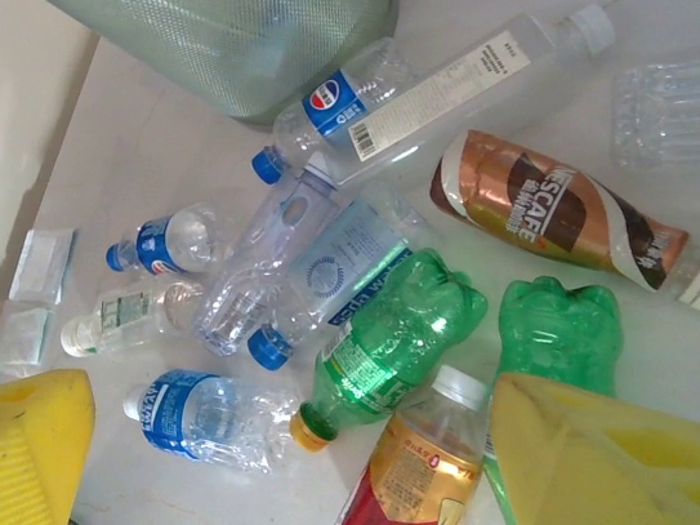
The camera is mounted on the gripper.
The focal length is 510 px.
Operator: To reach the orange-red bottle at column 423, row 454, which way would the brown bottle at column 552, row 210 need to slide across the image, right or left?
Robot: left
Operator: For reaching the orange-red bottle at column 423, row 454, does the brown bottle at column 552, row 210 go up or down in the picture?
Robot: down
Operator: If the gripper travels 400mm the way it's pointing, do its fingertips stop short of the point level with the brown bottle at column 552, row 210? Reply YES or NO.
Robot: NO
